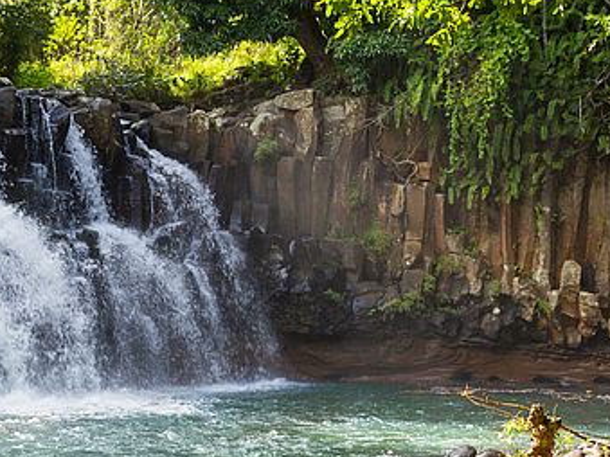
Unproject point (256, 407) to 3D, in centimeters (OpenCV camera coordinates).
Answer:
(-69, 247, 1546)

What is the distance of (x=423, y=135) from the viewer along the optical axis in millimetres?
20920

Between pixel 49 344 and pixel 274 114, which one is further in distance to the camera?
pixel 274 114

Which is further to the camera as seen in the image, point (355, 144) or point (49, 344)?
point (355, 144)

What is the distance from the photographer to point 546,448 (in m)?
7.15

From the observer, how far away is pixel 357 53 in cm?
2092

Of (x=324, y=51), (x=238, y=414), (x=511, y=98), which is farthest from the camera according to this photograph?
(x=324, y=51)

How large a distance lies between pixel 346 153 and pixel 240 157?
6.61ft

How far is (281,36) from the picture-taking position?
75.9 ft

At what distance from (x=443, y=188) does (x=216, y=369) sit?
206 inches

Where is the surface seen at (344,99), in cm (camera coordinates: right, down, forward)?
(72, -247, 2169)

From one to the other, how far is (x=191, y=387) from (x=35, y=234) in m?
3.59

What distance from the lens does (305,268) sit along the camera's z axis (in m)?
21.1

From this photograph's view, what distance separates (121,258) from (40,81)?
30.0 feet

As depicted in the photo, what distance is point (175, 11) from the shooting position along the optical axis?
2352 cm

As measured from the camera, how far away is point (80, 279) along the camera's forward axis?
17687mm

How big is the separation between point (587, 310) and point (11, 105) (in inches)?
409

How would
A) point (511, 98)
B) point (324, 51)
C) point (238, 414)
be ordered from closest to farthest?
point (238, 414), point (511, 98), point (324, 51)

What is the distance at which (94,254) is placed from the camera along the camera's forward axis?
18.1 m

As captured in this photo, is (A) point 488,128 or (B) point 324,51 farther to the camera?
(B) point 324,51

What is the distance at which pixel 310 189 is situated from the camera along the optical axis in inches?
838

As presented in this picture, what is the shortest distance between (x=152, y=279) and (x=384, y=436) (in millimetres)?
7326

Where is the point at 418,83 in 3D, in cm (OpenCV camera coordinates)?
(197, -258, 2025)
